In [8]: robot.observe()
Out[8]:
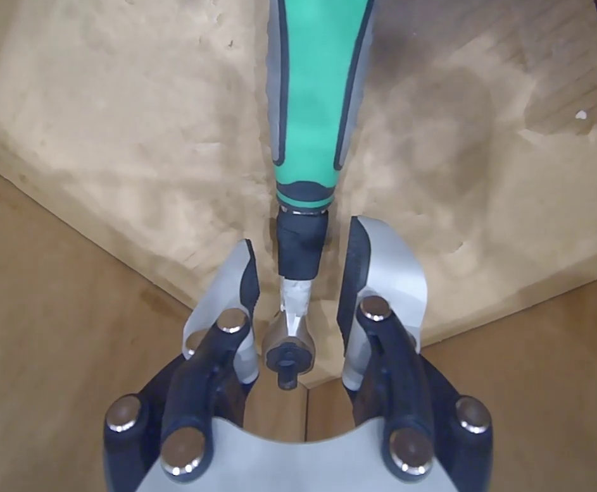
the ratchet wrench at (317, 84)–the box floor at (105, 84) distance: 81 millimetres
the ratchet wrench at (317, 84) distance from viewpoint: 80 millimetres
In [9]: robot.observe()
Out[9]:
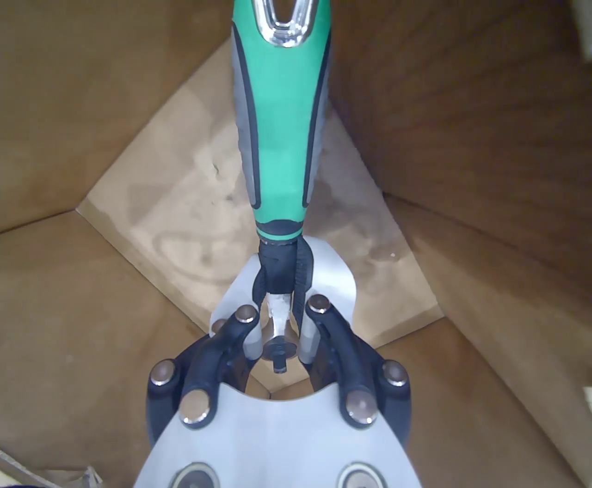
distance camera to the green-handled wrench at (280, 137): 66 millimetres
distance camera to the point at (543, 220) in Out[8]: 124 millimetres
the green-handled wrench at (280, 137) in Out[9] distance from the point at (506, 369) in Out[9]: 190 millimetres
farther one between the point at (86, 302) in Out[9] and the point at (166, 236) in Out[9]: the point at (166, 236) in Out[9]
